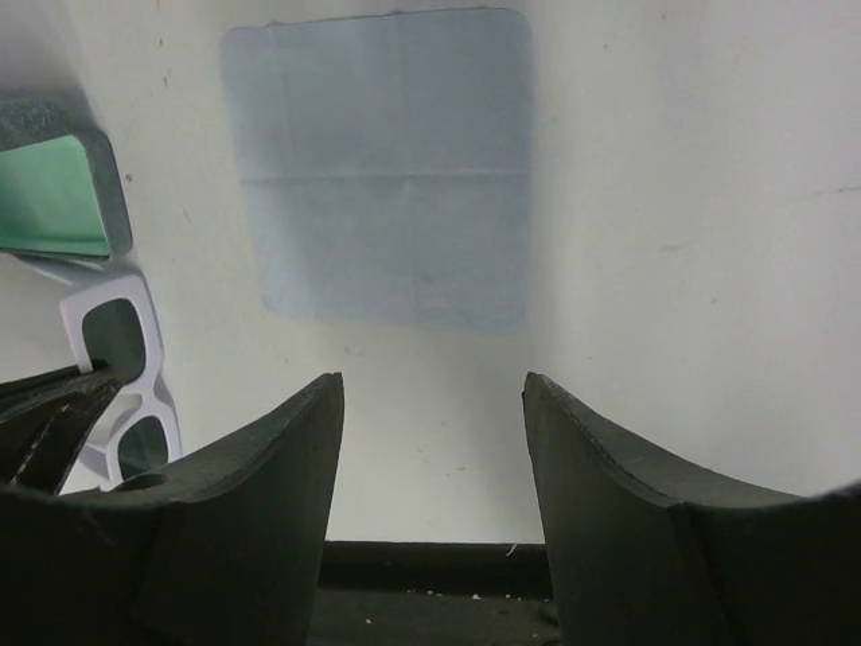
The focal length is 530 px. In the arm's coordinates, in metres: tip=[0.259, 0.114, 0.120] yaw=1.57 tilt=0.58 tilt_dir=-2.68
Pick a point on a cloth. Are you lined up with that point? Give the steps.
Cloth: at (392, 168)
Where the gripper would land: (500, 281)
Gap right in the picture: about -0.049 m
Gap up in the picture: about 0.050 m
Picture right, in the arm's axes = (cos(yaw), sin(yaw)) = (cos(1.57), sin(1.57)) = (0.001, 1.000)
Picture up, in the arm's axes = (-sin(yaw), cos(yaw)) = (-1.000, 0.001)
Move = gap right * picture right + gap up * picture up = -0.049 * (0.001, 1.000) + 0.050 * (-1.000, 0.001) = (-0.050, -0.049) m
Target = tip + move = (0.259, 0.114) + (-0.050, -0.049) = (0.209, 0.065) m
Distance to move = sqrt((-0.050)^2 + (-0.049)^2) = 0.070 m
Lined up (within 0.02 m)? 0.070 >= 0.02, so no
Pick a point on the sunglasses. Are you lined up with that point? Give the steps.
Sunglasses: at (125, 377)
Where the gripper would land: (500, 281)
Gap right in the picture: about -0.208 m
Gap up in the picture: about -0.063 m
Picture right, in the arm's axes = (cos(yaw), sin(yaw)) = (cos(1.57), sin(1.57)) = (0.001, 1.000)
Picture up, in the arm's axes = (-sin(yaw), cos(yaw)) = (-1.000, 0.001)
Move = gap right * picture right + gap up * picture up = -0.208 * (0.001, 1.000) + (-0.063) * (-1.000, 0.001) = (0.063, -0.208) m
Target = tip + move = (0.259, 0.114) + (0.063, -0.208) = (0.322, -0.094) m
Distance to move = sqrt(0.063^2 + (-0.208)^2) = 0.217 m
Lined up (within 0.02 m)? 0.217 >= 0.02, so no
